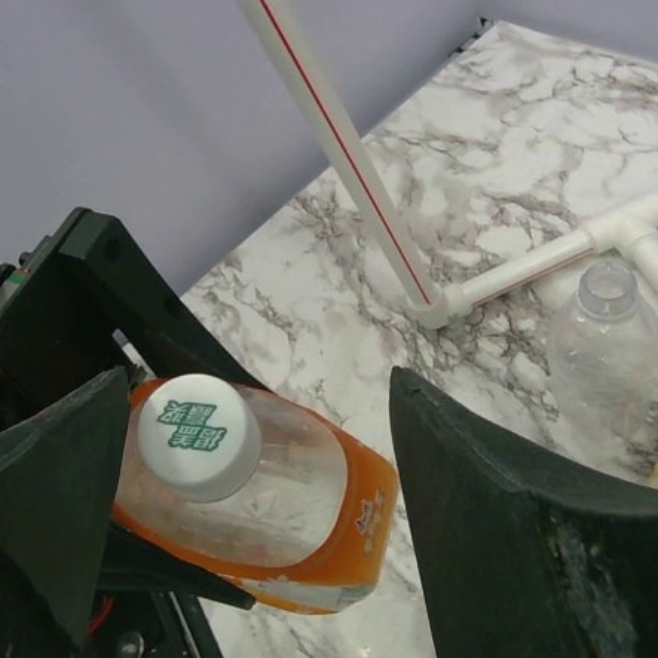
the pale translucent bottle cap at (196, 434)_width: 0.036 meters
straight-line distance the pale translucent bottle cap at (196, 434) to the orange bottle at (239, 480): 0.018 meters
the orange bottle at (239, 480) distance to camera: 0.161 meters
